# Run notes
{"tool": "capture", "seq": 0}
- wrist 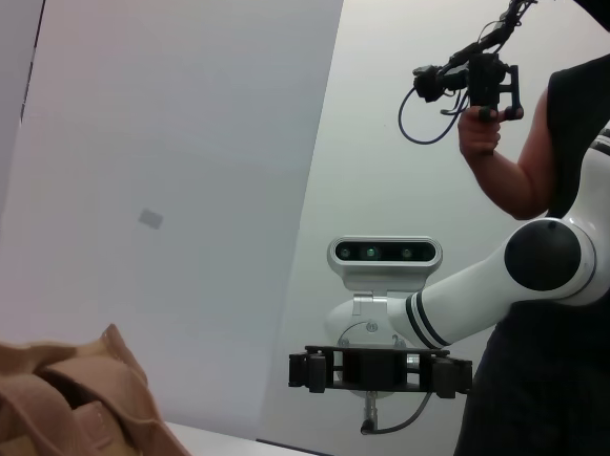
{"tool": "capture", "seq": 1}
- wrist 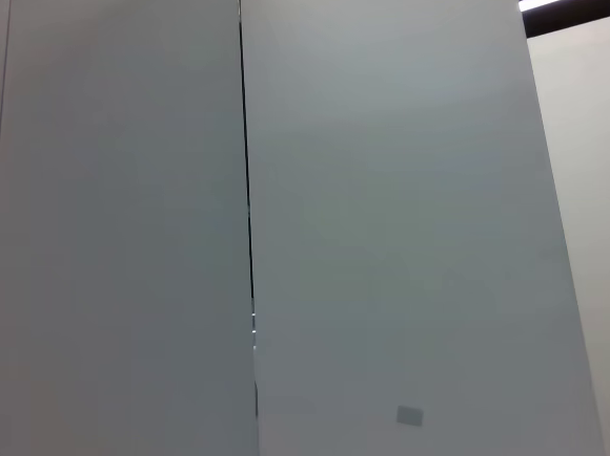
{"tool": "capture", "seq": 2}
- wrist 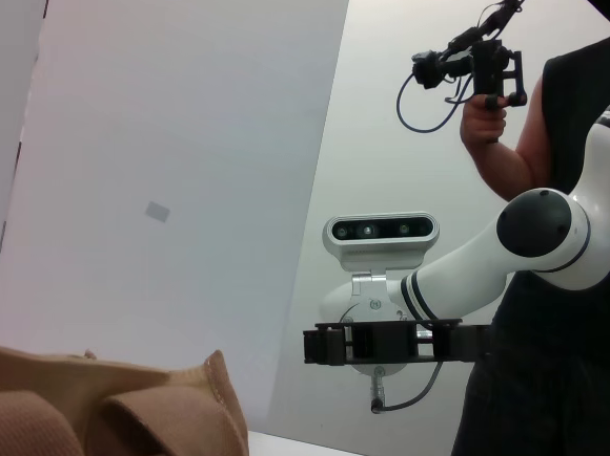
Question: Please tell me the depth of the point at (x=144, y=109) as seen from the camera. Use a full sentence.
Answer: Along the camera's viewing axis, the point at (x=144, y=109) is 85.6 centimetres out.

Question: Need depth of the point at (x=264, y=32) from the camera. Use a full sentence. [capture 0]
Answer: The camera sees the point at (x=264, y=32) at a depth of 86.3 centimetres.

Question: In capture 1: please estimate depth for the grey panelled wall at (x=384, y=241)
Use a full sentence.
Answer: Looking through the camera, the grey panelled wall at (x=384, y=241) is about 81.6 centimetres away.

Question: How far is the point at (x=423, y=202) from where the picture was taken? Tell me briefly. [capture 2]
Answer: The depth at the point at (x=423, y=202) is 214.5 centimetres.

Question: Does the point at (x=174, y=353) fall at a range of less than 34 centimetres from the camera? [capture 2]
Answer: no

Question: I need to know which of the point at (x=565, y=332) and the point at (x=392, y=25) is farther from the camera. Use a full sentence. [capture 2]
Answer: Of the point at (x=565, y=332) and the point at (x=392, y=25), the camera is farther from the point at (x=392, y=25).

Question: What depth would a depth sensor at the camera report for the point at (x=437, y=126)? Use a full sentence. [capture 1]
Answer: As far as I can tell, the point at (x=437, y=126) is 82.7 centimetres from the camera.

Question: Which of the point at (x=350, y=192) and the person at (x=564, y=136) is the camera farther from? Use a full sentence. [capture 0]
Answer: Measured from the camera, the farther of the point at (x=350, y=192) and the person at (x=564, y=136) is the point at (x=350, y=192).

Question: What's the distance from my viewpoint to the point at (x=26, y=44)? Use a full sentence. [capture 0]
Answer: Relative to the camera, the point at (x=26, y=44) sits at a depth of 85.5 centimetres.

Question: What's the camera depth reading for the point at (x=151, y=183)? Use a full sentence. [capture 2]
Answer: The picture puts the point at (x=151, y=183) at a depth of 85.3 centimetres.

